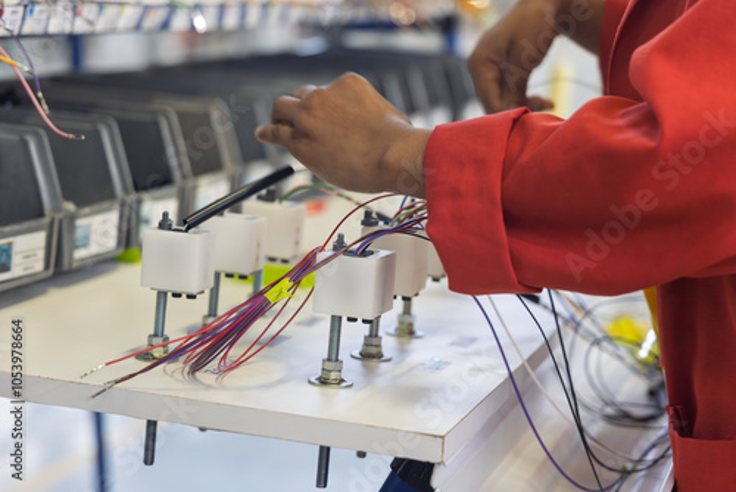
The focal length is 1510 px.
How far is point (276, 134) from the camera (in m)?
1.28
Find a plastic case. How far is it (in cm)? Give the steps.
Pixel: (355, 285)
Edge pixels: (315, 295), (395, 276)
Apparent size = sqrt((395 - 315)^2 + (295 - 276)^2) = 82 px
Actual size ≈ 7.0 cm
Depth = focal length * actual size / apparent size = 1510 * 7.0 / 82 = 128.9 cm
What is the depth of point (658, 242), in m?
1.17
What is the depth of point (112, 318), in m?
1.48
